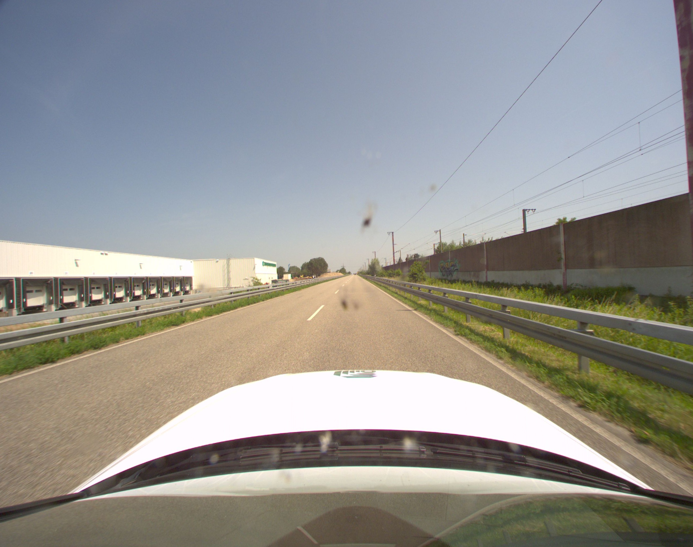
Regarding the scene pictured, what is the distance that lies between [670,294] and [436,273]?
79.7 feet

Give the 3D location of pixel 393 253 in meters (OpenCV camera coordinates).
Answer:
(10.95, -4.75, 67.40)

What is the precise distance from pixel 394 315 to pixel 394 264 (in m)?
59.0

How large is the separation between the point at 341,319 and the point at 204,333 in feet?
13.2

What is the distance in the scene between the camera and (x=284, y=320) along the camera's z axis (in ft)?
28.6

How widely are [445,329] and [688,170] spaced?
8.90 meters

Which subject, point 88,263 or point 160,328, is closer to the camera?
point 160,328

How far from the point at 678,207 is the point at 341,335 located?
1121 centimetres

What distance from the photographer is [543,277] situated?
14034 mm

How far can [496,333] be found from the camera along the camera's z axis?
21.8ft

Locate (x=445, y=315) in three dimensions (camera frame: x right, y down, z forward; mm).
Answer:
(3200, 1465, 8784)

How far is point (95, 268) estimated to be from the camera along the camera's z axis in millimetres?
40294

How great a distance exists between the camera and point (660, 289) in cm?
870

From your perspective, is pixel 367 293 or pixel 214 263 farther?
pixel 214 263

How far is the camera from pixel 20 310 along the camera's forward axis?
30424 millimetres

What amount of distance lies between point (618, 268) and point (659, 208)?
7.91ft

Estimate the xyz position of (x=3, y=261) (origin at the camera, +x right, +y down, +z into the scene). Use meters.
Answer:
(-39.12, -1.14, 29.15)

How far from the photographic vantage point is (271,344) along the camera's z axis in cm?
561

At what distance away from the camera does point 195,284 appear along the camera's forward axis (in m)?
67.3

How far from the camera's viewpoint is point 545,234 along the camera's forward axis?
45.2 ft

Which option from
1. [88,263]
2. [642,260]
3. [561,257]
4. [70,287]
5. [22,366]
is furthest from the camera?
[88,263]

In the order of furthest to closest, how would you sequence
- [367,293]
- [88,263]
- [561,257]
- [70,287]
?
[88,263]
[70,287]
[367,293]
[561,257]
